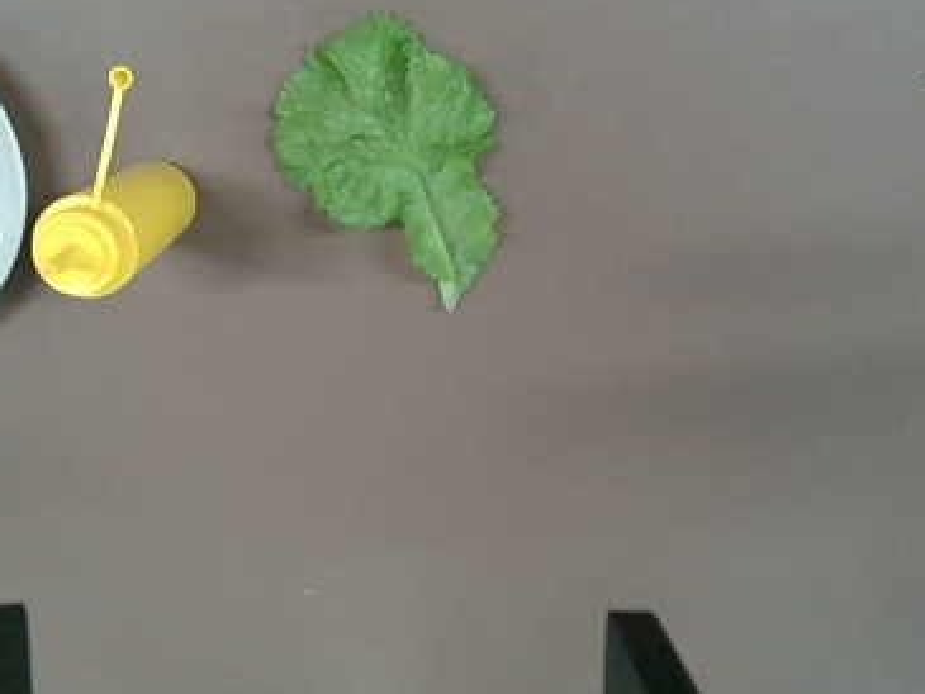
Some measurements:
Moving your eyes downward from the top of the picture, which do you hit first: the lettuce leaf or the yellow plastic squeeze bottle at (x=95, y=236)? the lettuce leaf
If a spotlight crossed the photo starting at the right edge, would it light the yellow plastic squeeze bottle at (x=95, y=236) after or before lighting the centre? after
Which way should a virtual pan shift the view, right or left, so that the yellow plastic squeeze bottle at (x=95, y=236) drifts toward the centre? left
